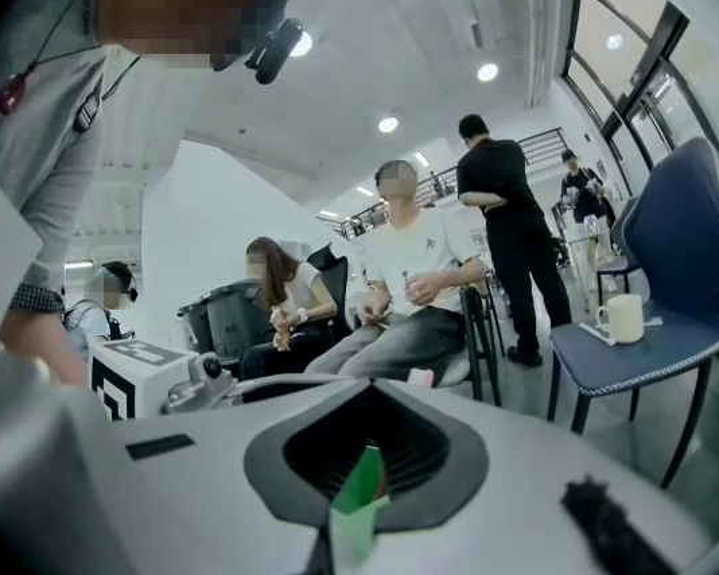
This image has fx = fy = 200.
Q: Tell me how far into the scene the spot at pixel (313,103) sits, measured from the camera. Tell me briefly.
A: Maybe 3.90 meters.
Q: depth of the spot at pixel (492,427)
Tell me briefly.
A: Estimated at 0.06 meters.
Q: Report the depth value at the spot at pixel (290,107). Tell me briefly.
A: Close to 3.86 meters.
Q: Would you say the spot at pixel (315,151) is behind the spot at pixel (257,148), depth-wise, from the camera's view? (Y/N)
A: Y.
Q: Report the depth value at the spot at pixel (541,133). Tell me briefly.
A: It's 3.18 meters away.
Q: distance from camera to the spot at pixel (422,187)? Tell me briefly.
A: That's 5.63 meters.
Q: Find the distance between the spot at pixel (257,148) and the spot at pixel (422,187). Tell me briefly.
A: ~5.03 meters
